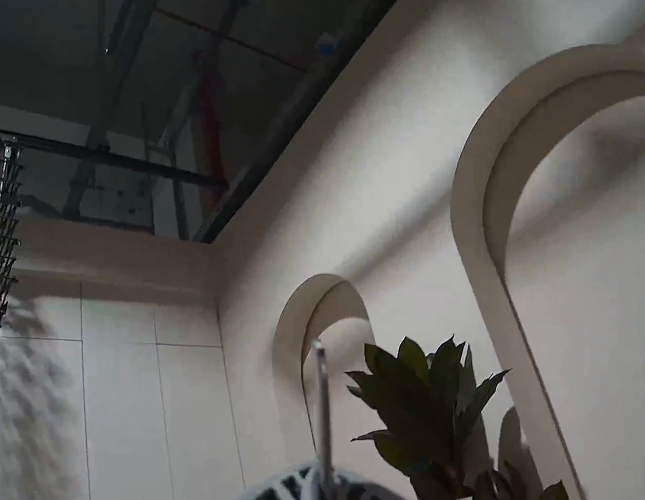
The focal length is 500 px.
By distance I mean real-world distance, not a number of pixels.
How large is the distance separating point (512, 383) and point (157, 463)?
6.000 feet

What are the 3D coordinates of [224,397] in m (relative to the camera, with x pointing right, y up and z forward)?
(-0.573, -0.837, 2.804)

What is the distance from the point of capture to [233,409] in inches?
109.79

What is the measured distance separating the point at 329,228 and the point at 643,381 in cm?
142.6

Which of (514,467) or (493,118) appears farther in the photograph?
(493,118)

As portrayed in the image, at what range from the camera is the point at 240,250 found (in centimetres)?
304.9

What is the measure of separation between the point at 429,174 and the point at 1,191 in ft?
5.704

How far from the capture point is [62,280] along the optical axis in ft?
8.747

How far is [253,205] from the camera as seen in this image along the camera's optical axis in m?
3.002

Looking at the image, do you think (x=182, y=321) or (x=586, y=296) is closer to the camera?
(x=586, y=296)

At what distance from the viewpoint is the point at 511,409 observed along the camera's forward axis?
1.407 metres

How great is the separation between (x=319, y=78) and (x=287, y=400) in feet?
5.368

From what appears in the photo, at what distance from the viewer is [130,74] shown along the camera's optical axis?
429.4cm

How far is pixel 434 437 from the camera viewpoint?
136.6 centimetres

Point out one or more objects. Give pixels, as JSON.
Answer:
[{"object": "spoon handle", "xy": [323, 405]}]

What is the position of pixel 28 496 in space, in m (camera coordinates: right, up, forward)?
(-1.316, -1.064, 1.970)

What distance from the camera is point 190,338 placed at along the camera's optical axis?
290.3 centimetres

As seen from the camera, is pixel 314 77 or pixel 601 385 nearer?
pixel 601 385
